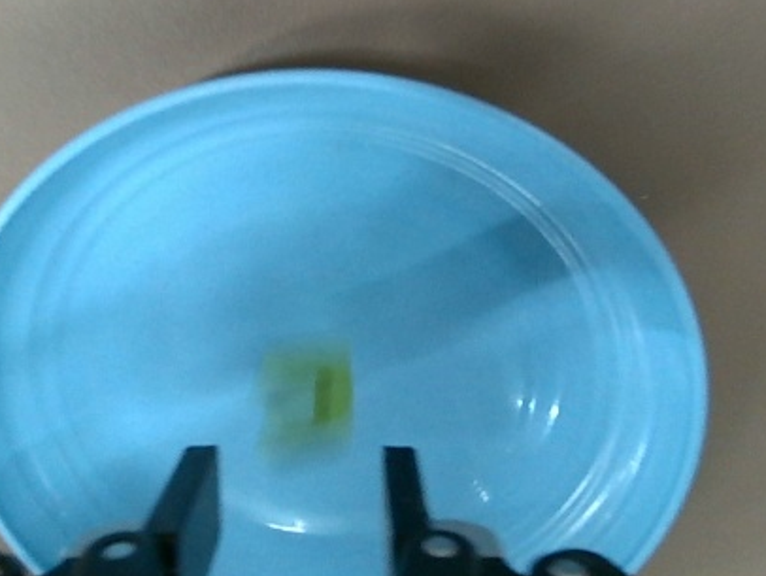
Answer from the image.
Q1. I'm teleoperating. How do I nudge the gripper in its own frame to get to the round blue plate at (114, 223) (centimeters)?
A1. The move that takes the tool tip to the round blue plate, in its own frame, is 4.9 centimeters to the left, 5.6 centimeters up and 3.0 centimeters forward.

